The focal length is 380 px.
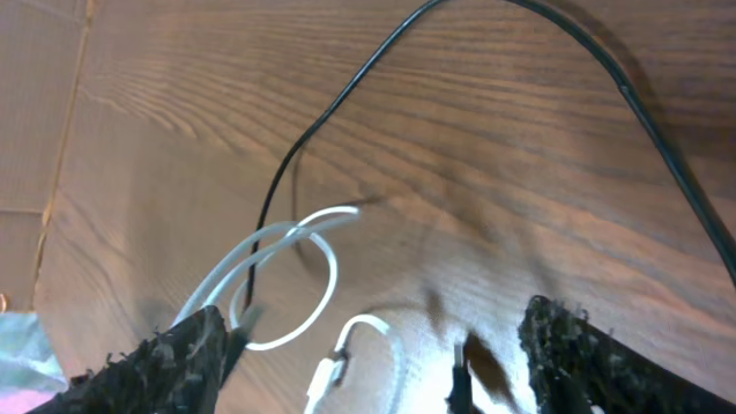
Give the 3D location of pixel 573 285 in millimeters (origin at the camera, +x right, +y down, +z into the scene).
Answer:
(98, 37, 180)

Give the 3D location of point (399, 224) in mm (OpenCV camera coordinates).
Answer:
(20, 11, 242)

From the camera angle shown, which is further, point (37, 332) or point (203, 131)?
point (37, 332)

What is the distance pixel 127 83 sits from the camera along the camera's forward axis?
0.553 metres

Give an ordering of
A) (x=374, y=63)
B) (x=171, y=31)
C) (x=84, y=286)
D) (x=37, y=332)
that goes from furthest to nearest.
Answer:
(x=37, y=332) > (x=84, y=286) > (x=171, y=31) > (x=374, y=63)

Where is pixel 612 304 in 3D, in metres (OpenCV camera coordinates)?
(0.111, 0.044, 0.169)

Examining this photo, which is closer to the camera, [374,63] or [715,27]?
[715,27]

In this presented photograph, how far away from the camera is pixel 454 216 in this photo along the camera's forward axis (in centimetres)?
22.0

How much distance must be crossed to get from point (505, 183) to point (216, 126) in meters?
0.305

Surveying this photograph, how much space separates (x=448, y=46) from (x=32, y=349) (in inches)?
41.55

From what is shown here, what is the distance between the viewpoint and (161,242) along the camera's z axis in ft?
1.444

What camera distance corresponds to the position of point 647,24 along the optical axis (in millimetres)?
171

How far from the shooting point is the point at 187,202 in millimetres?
410

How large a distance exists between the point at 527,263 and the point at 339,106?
0.173 metres

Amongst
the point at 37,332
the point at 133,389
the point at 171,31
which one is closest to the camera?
the point at 133,389

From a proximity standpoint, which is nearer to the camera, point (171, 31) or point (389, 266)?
point (389, 266)

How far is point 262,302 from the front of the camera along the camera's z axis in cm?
31.8

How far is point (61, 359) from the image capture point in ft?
2.063

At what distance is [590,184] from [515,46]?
86mm

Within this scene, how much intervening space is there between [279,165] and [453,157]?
0.160 metres

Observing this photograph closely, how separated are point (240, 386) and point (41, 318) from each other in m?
0.672

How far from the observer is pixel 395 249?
0.242 m

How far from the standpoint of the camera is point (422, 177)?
0.771ft
